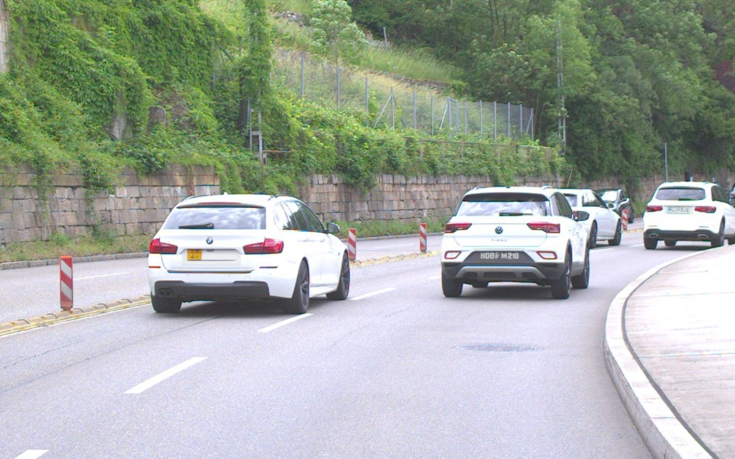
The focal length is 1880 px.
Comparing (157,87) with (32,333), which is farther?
(157,87)

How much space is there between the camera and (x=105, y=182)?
41724 mm

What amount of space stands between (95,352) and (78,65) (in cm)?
2719

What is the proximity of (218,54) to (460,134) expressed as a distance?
18.3 metres

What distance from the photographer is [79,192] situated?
133 ft

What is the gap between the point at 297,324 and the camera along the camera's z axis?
21.0m

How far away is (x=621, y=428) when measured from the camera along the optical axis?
40.3ft

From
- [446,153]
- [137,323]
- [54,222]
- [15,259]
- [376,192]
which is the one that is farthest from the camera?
[446,153]

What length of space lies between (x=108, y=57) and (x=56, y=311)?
865 inches

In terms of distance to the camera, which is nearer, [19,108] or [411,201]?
[19,108]

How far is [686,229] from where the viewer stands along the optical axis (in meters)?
44.3

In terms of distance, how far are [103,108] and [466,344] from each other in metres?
26.5

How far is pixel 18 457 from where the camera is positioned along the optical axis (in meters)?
10.6

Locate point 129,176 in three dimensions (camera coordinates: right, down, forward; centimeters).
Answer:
(-536, -119, 4213)

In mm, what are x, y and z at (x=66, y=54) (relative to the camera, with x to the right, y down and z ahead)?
(-7051, -4084, 43723)

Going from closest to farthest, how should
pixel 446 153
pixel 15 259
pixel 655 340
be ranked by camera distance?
1. pixel 655 340
2. pixel 15 259
3. pixel 446 153

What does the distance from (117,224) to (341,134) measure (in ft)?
48.9

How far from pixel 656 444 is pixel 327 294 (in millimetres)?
12229

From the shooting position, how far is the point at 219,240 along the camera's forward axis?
2143 cm

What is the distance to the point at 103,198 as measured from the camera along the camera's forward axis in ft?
136

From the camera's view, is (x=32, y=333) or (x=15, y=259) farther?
(x=15, y=259)

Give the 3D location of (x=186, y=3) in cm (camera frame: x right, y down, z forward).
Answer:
(-482, -600, 4980)

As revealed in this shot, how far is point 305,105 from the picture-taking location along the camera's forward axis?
55102 millimetres
